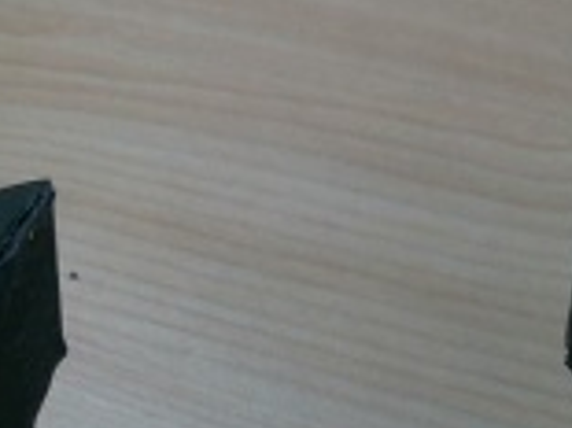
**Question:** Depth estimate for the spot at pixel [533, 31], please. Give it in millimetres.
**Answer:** The camera is 223 millimetres from the spot at pixel [533, 31].

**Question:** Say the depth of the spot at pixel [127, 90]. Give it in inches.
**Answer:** Roughly 8.7 inches from the viewpoint.

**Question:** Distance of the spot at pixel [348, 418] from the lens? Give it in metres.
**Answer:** Around 0.158 metres.

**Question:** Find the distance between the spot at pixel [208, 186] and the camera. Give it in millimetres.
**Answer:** That's 197 millimetres.

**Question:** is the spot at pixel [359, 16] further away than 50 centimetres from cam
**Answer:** no

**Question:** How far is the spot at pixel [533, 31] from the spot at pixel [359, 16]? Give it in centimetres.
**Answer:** Somewhere around 4.8 centimetres.

